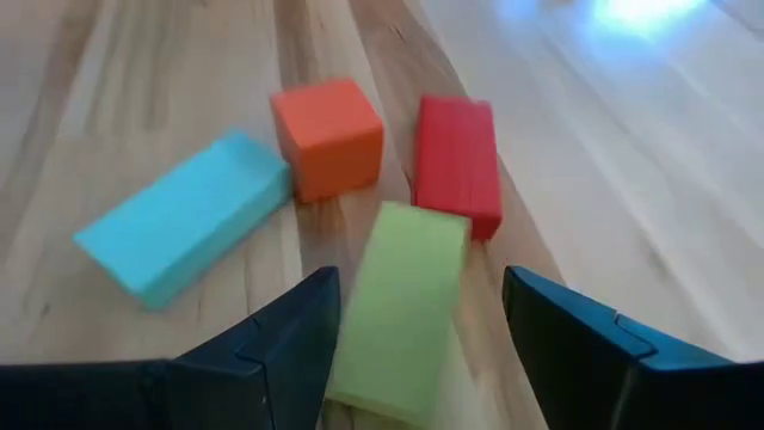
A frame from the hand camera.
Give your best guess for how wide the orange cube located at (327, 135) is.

3.6 cm

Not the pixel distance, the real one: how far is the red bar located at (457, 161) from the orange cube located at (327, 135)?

4.9 cm

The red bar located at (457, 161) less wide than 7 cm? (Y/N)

Y

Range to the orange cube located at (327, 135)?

12.4 cm

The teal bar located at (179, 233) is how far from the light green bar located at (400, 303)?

6.9 cm

